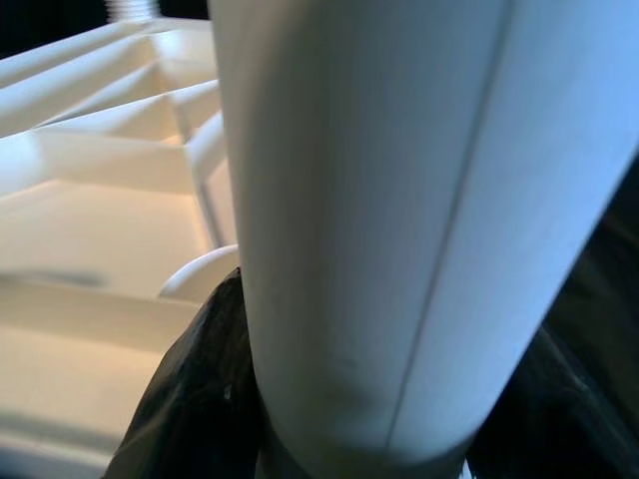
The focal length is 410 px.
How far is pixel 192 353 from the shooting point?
6.0 centimetres

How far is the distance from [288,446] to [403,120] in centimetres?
5.0

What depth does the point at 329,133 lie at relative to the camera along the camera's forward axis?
4.3 centimetres

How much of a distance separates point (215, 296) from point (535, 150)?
0.169ft

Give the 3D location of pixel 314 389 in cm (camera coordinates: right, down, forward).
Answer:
(-0.1, 2.0, 5.3)

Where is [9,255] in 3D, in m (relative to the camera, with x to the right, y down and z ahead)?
(-0.139, 0.009, 0.178)

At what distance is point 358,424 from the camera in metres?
0.054

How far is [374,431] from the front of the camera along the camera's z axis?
0.054 m

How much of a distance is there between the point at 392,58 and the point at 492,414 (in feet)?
0.169

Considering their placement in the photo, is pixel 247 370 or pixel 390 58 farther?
pixel 247 370

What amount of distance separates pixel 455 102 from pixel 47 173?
256 mm

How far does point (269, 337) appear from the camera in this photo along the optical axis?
0.054m

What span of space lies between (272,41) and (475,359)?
45 mm

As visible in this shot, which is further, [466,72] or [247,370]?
[247,370]

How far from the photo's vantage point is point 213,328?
2.48 inches

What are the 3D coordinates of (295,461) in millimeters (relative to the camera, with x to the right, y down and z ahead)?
(-4, 35, 61)

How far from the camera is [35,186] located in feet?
0.754

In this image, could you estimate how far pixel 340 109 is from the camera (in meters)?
0.042

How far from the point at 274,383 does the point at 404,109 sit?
41 mm

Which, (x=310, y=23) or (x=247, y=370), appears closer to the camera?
(x=310, y=23)

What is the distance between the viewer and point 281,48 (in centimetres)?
4.1
